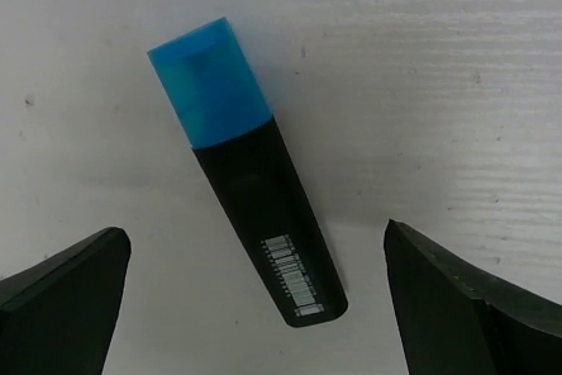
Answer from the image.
how big is the blue-capped marker lengthwise
Answer: ~103 millimeters
the blue-capped marker, width
Answer: ~25 millimeters
